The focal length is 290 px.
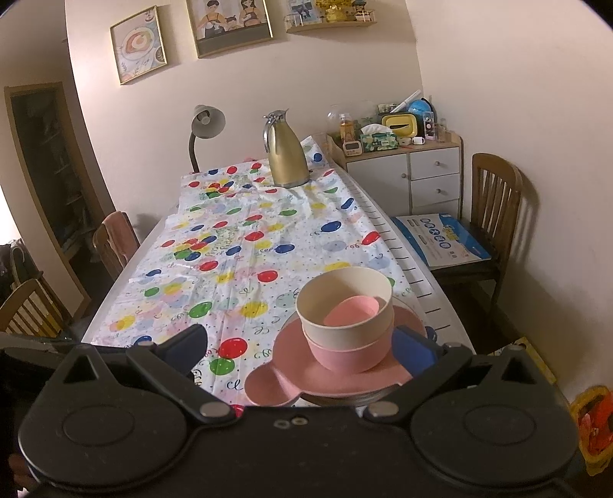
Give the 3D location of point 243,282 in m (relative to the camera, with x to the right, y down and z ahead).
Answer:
(-0.120, 0.045, 0.590)

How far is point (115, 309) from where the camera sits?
0.606 m

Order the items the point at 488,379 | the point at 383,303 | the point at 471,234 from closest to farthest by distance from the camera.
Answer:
the point at 488,379
the point at 383,303
the point at 471,234

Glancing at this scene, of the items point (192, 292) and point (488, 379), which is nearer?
point (488, 379)

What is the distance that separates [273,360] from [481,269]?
92.3 cm

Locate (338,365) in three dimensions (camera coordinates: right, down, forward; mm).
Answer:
(44, 121, 312)

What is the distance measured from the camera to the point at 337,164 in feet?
3.930

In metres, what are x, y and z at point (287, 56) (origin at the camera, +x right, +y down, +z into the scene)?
(-0.064, -1.018, 1.162)

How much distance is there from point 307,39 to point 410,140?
73.6 centimetres

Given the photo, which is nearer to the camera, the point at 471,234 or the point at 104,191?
the point at 471,234

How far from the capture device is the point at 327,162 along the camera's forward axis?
1.184m

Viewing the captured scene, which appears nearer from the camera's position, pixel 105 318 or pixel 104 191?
pixel 105 318

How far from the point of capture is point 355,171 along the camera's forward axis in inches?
46.13

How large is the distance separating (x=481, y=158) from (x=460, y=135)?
21.4 centimetres

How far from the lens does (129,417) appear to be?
0.047m

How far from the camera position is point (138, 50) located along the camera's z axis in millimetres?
997

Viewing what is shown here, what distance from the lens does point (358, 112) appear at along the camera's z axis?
1318 mm

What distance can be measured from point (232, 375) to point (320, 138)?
3.774 ft

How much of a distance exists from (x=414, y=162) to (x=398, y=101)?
445mm

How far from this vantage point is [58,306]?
158.9 cm

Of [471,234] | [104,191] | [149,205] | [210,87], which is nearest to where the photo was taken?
[471,234]

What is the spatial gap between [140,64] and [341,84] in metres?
1.067

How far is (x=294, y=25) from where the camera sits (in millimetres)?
1015
